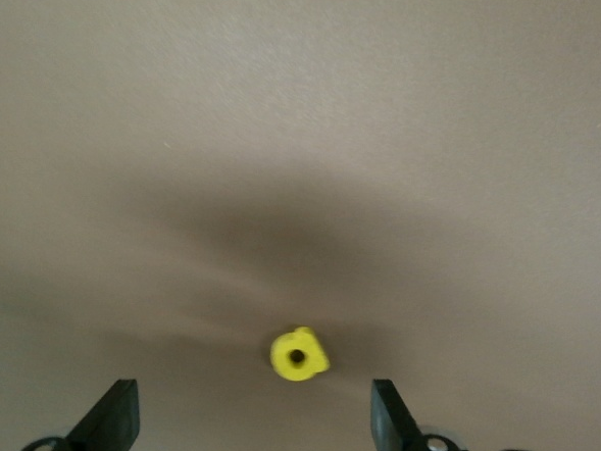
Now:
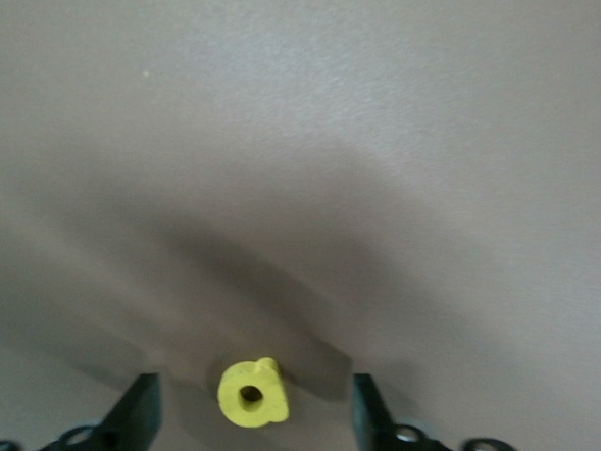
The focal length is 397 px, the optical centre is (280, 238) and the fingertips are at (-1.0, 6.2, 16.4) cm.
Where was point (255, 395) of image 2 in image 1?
[300, 355]
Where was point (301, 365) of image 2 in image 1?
[335, 330]
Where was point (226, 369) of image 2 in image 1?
[273, 340]
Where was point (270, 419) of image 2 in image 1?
[316, 371]
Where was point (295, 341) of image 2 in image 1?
[325, 314]
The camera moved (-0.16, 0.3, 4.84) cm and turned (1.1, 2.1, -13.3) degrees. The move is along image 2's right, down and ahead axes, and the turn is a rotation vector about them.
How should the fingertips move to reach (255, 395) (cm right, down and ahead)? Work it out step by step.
Same point in image 1: (300, 355)
Lens distortion: small
Without the rotation = (300, 355) rotated by (-1.1, -2.1, 13.3) degrees = (257, 363)
Parallax in y = 363 - 395 = -32 px
Pixels from centre = 363 - 238 = 125 px
Depth = (focal length * move down - pixels from centre * move ahead) / parallax = (397 * 0.3 - 125 * 4.84) / (-32) = (119.1 - 605) / (-32) = -485.9 / (-32) = 15.2 cm
Right of the camera = (x - centre x) * depth / focal length = (255 - 280) * 15.2 / 397 = -1.0 cm
Down from the camera = (y - centre y) * depth / focal length = (395 - 238) * 15.2 / 397 = 6.0 cm
From the fingertips = (right, down, depth) - fingertips = (-1.0, 6.0, 15.2) - (-1.0, 6.2, 16.4) = (0.0, -0.2, -1.2) cm
If I closed now, would that point be between the fingertips? yes
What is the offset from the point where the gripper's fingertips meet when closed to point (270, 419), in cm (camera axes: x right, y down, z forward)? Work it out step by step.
Same point in image 1: (316, 371)
Lens distortion: small
Without the rotation = (316, 371) rotated by (-1.1, -2.1, 13.3) degrees = (269, 382)
Parallax in y = 382 - 419 = -37 px
Pixels from centre = 382 - 238 = 144 px
Depth = (focal length * move down - pixels from centre * move ahead) / parallax = (397 * 0.3 - 144 * 4.84) / (-37) = (119.1 - 696.96) / (-37) = -577.86 / (-37) = 15.6 cm
Right of the camera = (x - centre x) * depth / focal length = (270 - 280) * 15.6 / 397 = -0.4 cm
Down from the camera = (y - centre y) * depth / focal length = (419 - 238) * 15.6 / 397 = 7.1 cm
From the fingertips = (right, down, depth) - fingertips = (-0.4, 7.1, 15.6) - (-1.0, 6.2, 16.4) = (0.6, 0.9, -0.8) cm
If I closed now, would that point be between the fingertips? yes
